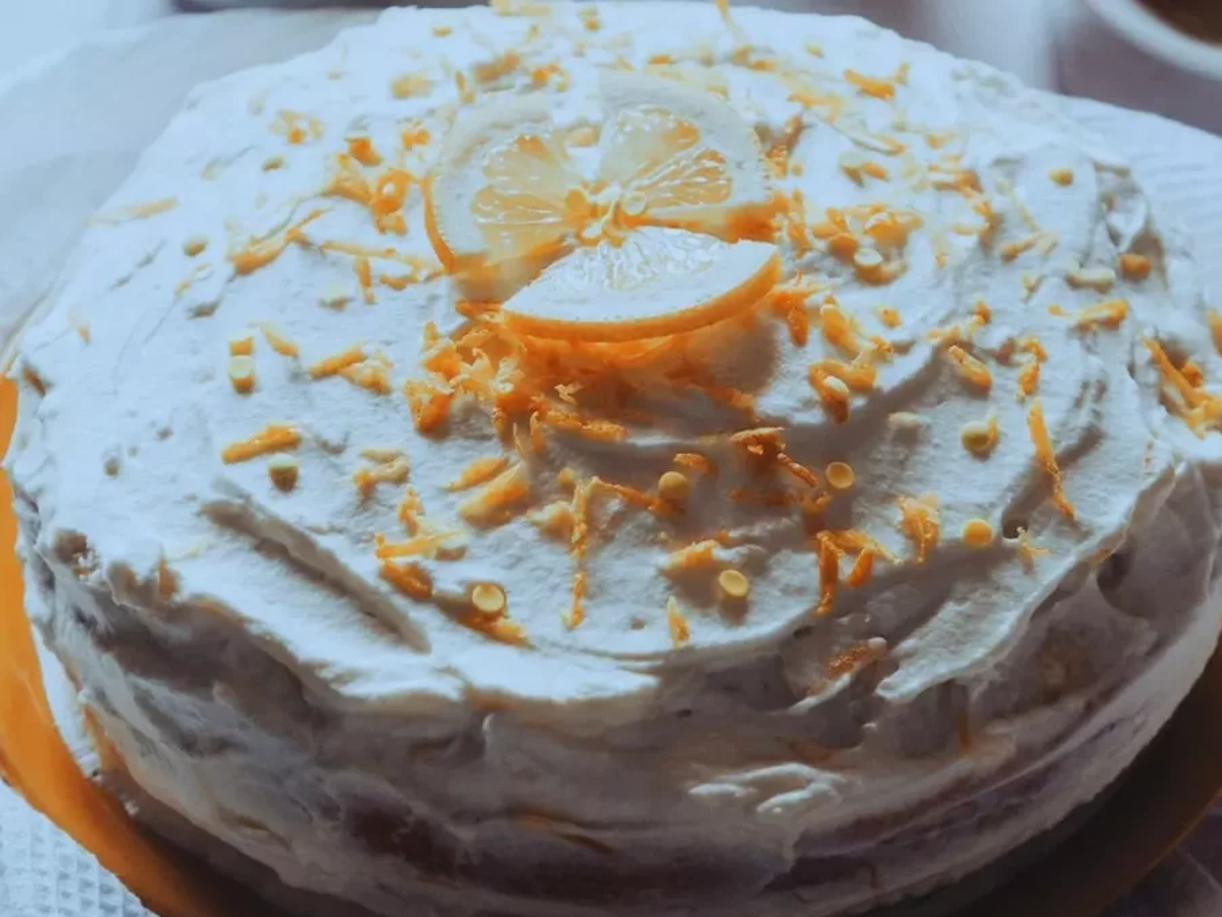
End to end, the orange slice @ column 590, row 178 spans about 57 mm.
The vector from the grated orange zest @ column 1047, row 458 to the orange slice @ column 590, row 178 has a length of 97 mm.
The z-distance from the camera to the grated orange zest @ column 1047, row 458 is 363 mm.
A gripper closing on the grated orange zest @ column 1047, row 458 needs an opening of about 3 mm.
